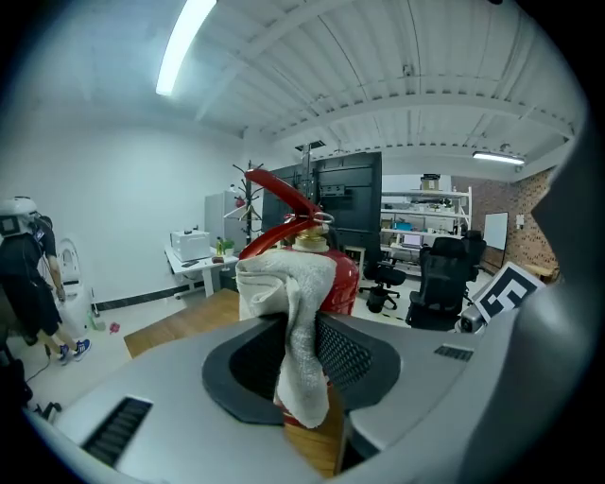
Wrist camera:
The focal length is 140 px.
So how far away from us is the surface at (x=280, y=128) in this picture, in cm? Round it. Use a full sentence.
Seen from the camera, the surface at (x=280, y=128) lies at a depth of 238 centimetres.
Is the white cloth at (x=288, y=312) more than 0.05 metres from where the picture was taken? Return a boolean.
true
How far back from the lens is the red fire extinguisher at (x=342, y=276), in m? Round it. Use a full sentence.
The depth of the red fire extinguisher at (x=342, y=276) is 0.14 metres.
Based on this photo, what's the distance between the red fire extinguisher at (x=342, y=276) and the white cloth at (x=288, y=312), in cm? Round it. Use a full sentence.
Going straight from the red fire extinguisher at (x=342, y=276) to the white cloth at (x=288, y=312) covers 7 centimetres.
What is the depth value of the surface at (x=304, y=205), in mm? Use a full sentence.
The surface at (x=304, y=205) lies at roughly 146 millimetres from the camera.
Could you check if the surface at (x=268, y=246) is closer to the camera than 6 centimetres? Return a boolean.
false
